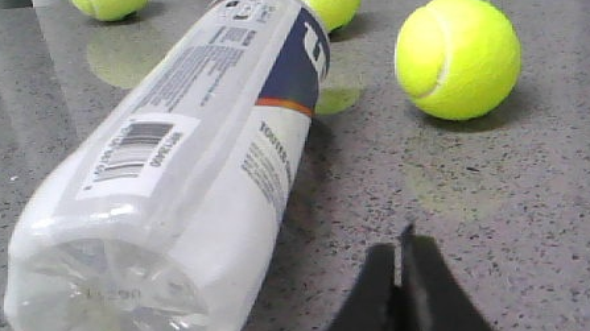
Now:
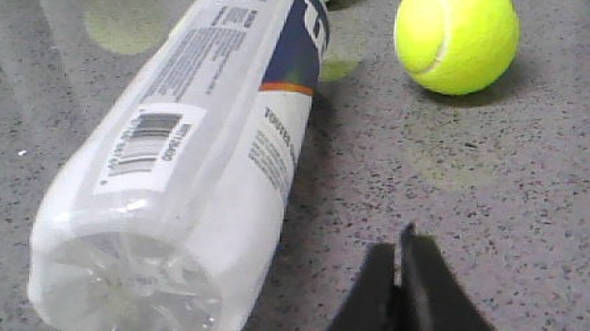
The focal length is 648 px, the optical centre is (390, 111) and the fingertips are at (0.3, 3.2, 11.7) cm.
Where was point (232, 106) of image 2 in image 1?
[226, 118]
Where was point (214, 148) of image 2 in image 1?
[205, 156]
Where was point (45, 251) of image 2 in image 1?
[23, 259]
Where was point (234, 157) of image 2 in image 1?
[225, 167]
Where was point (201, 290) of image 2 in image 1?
[186, 305]
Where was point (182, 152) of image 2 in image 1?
[172, 159]
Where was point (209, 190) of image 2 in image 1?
[198, 198]
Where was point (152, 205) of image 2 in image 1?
[137, 210]
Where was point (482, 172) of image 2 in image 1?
[485, 195]
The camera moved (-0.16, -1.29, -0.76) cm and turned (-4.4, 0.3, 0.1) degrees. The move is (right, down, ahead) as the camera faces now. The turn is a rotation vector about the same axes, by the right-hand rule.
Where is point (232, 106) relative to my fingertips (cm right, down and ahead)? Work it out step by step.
Match in image 1: (226, 118)
Lens distortion: small
Corrected for the turn = (226, 118) rotated by (4.4, -0.3, -0.1) degrees = (222, 68)
Disparity in y = 68 - 106 = -38 px
Pixels from centre = 68 - 111 = -43 px
Depth = (focal length * move down - pixels from centre * move ahead) / disparity = (648 * (-1.29) - (-43) * (-0.76)) / (-38) = (-835.92 - 32.68) / (-38) = -868.6 / (-38) = 22.9 cm
Right of the camera = (x - centre x) * depth / focal length = (232 - 390) * 22.9 / 648 = -5.6 cm
Down from the camera = (y - centre y) * depth / focal length = (106 - 111) * 22.9 / 648 = -0.2 cm
Offset = (right, down, depth) - fingertips = (-5.6, -0.2, 22.9) - (0.3, 3.2, 11.7) = (-5.9, -3.4, 11.2) cm
Would the fingertips close on that exact spot? no
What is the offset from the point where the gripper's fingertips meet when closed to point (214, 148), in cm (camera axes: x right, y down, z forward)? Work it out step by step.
Match in image 1: (205, 156)
Lens distortion: small
Corrected for the turn = (205, 156) rotated by (4.4, -0.3, -0.1) degrees = (202, 107)
Disparity in y = 107 - 148 = -41 px
Pixels from centre = 107 - 111 = -4 px
Depth = (focal length * move down - pixels from centre * move ahead) / disparity = (648 * (-1.29) - (-4) * (-0.76)) / (-41) = (-835.92 - 3.04) / (-41) = -838.96 / (-41) = 20.5 cm
Right of the camera = (x - centre x) * depth / focal length = (214 - 390) * 20.5 / 648 = -5.6 cm
Down from the camera = (y - centre y) * depth / focal length = (148 - 111) * 20.5 / 648 = 1.2 cm
Offset = (right, down, depth) - fingertips = (-5.6, 1.2, 20.5) - (0.3, 3.2, 11.7) = (-5.9, -2.0, 8.8) cm
Would the fingertips close on that exact spot? no
